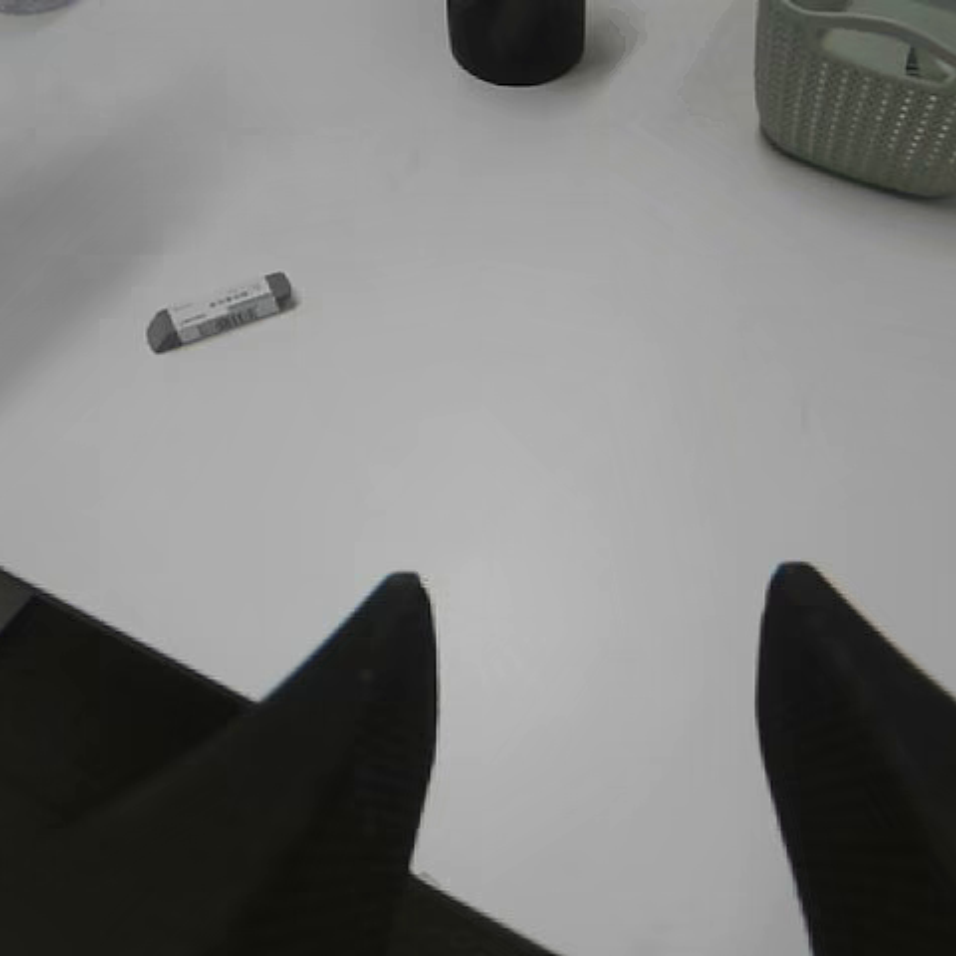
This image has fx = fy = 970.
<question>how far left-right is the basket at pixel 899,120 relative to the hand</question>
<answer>Right: 0.150 metres</answer>
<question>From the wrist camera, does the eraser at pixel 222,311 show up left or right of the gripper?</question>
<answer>Left</answer>
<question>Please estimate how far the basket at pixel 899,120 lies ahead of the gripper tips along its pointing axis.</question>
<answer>0.390 metres</answer>
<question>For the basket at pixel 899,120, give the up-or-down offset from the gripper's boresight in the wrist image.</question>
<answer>Up: 0.018 metres</answer>
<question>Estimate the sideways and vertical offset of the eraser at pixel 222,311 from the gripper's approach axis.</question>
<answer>Left: 0.164 metres, down: 0.055 metres</answer>
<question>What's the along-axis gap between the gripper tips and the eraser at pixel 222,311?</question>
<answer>0.328 metres</answer>
